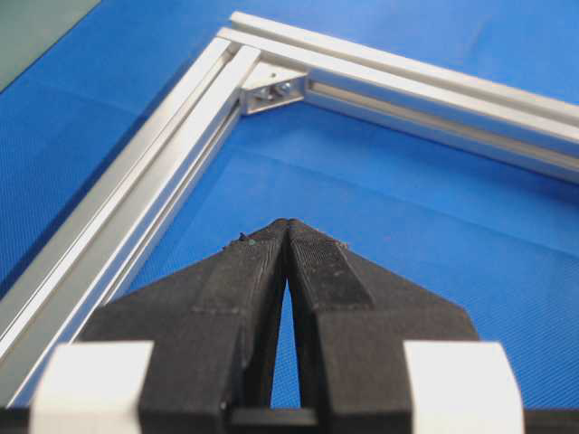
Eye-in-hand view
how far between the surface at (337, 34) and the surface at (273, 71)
Around 8.7 cm, point to point.
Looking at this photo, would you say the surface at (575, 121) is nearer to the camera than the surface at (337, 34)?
yes
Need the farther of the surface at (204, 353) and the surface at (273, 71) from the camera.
The surface at (273, 71), by depth.
